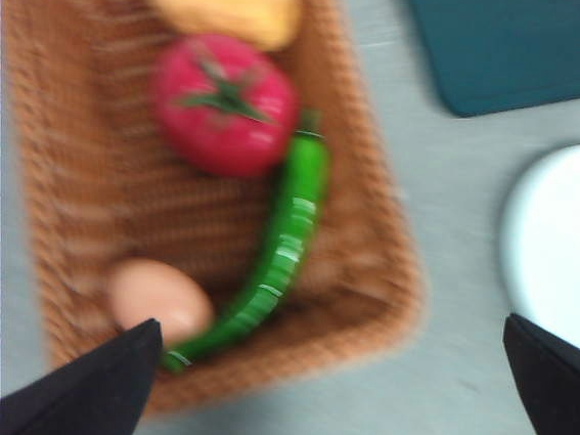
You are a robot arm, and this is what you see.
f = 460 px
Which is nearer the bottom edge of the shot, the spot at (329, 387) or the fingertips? the spot at (329, 387)
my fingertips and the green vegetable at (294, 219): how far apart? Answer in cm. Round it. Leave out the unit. 17
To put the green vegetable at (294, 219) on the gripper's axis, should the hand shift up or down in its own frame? down
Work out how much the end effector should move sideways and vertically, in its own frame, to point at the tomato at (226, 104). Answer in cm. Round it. 6 left, 4 up
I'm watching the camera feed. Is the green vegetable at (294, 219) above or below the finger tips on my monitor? above
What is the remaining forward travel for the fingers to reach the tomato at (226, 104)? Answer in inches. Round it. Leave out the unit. 6
